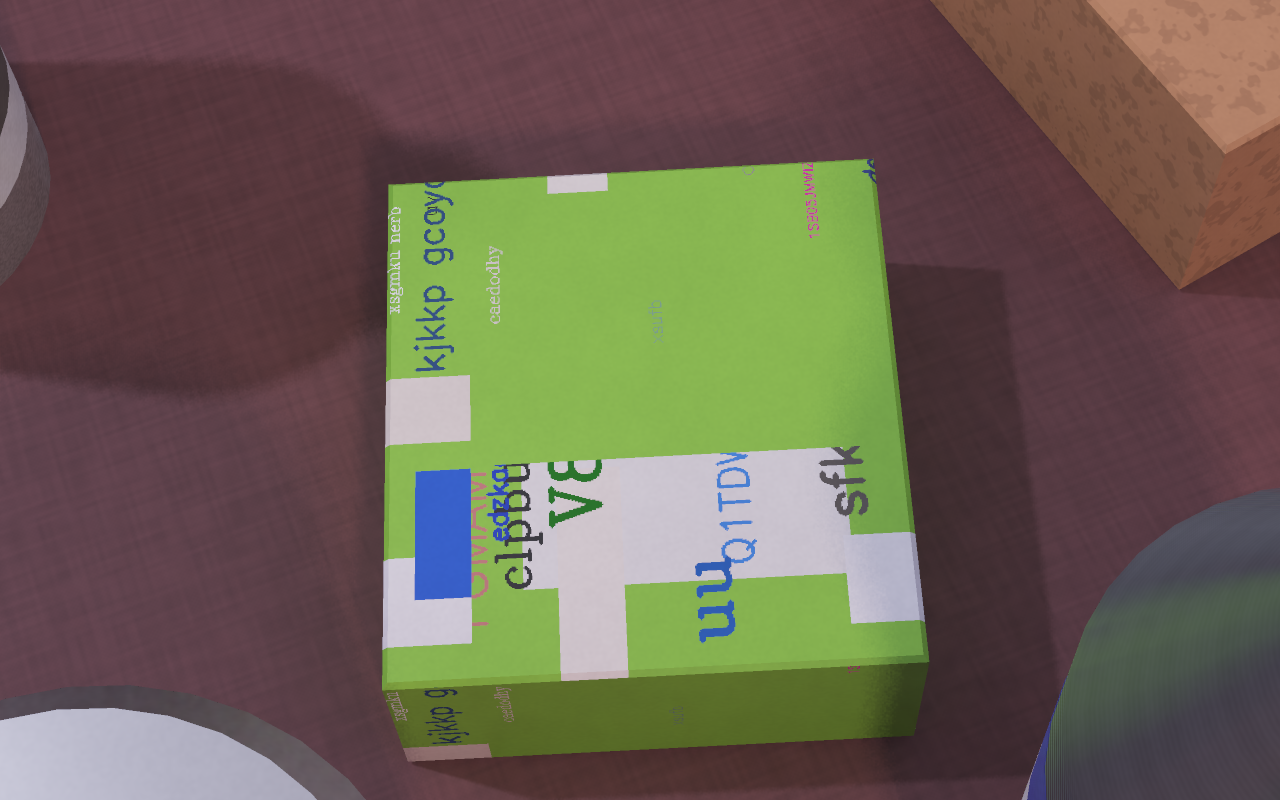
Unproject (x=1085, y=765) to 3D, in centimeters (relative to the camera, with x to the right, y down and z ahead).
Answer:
(4.4, 3.6, 22.4)

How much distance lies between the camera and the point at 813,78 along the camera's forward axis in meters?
0.396

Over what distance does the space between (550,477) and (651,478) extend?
0.015m

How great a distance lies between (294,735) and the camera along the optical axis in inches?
13.43

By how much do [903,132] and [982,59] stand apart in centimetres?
2.0

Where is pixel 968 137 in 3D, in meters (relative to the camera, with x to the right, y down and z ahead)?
(0.057, -0.045, 0.389)

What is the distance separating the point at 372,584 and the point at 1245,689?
0.176 metres

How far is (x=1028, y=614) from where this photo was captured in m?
0.347

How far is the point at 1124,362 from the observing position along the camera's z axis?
0.367m

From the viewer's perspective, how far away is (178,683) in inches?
13.61

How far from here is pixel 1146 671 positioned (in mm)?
219

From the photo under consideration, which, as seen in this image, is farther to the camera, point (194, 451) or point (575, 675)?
point (194, 451)

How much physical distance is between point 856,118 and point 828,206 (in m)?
0.050

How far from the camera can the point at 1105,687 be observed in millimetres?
224

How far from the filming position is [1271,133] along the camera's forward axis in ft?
1.120

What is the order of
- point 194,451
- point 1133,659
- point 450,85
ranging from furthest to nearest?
point 450,85, point 194,451, point 1133,659

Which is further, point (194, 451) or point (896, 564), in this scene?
point (194, 451)
